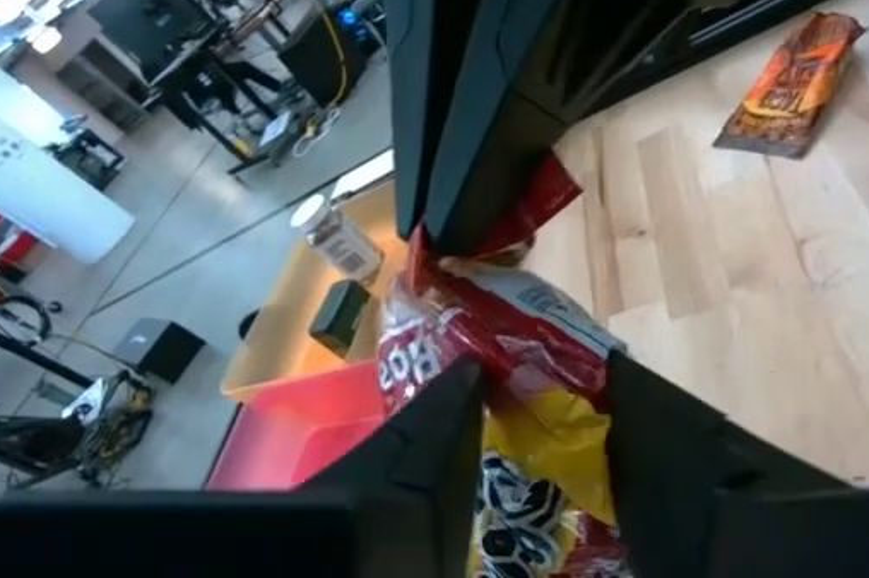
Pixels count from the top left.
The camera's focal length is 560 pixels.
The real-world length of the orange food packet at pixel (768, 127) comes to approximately 13 centimeters.
